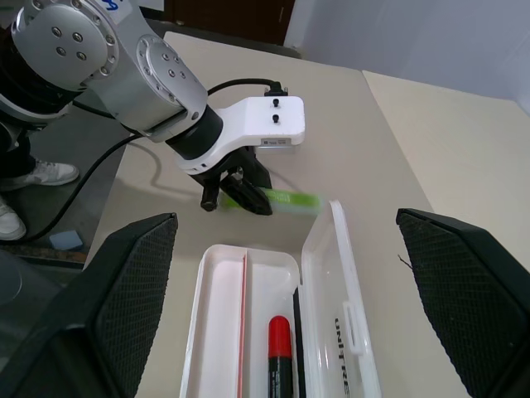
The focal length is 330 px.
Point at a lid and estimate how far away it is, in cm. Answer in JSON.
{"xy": [339, 362], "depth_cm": 20.1}
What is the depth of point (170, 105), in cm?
22.1
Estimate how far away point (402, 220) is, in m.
0.102
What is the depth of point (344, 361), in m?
0.196
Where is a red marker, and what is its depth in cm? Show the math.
Location: (280, 356)
Opposite edges: (268, 357), (291, 356)
Apparent size = sqrt((291 - 268)**2 + (357 - 356)**2) = 23 px
True size ~ 1.6 cm
Depth = focal length * true size / apparent size = 330 * 1.6 / 23 = 23.0 cm
